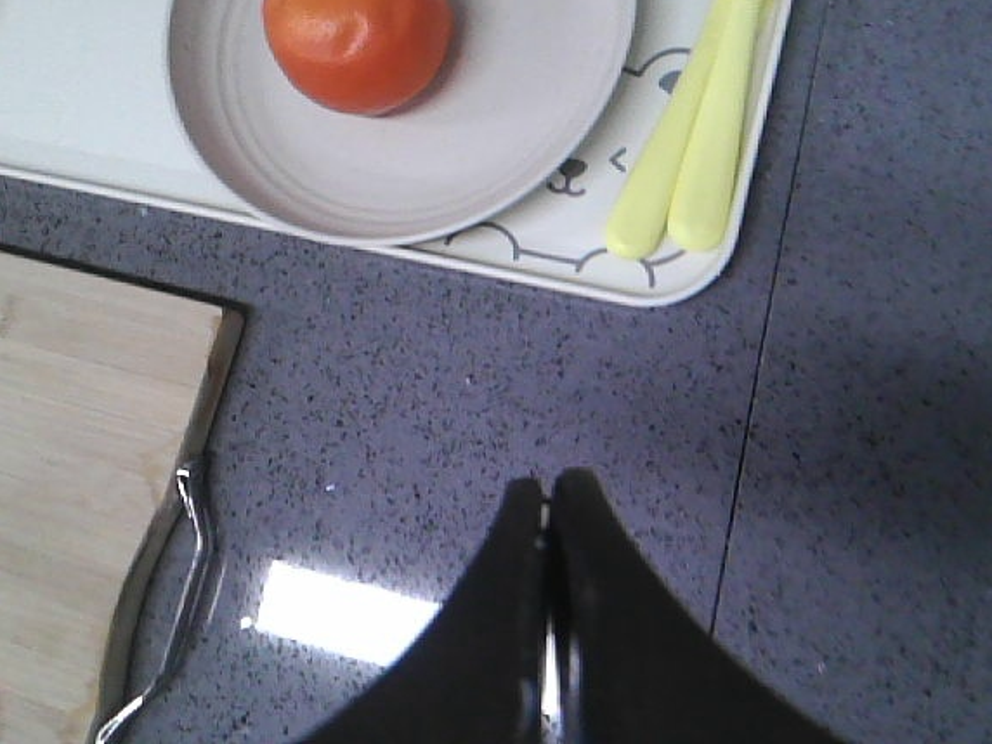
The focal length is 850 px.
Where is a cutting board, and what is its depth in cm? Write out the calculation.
Position in the image: (110, 366)
Endpoints: (119, 281), (119, 704)
Size in pixels = 704 - 281 = 423 px
Actual size ~ 16.6 cm
Depth = focal length * actual size / size in pixels = 850 * 16.6 / 423 = 33.4 cm
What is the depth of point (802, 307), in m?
0.33
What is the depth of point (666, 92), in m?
0.35
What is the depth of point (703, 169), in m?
0.33
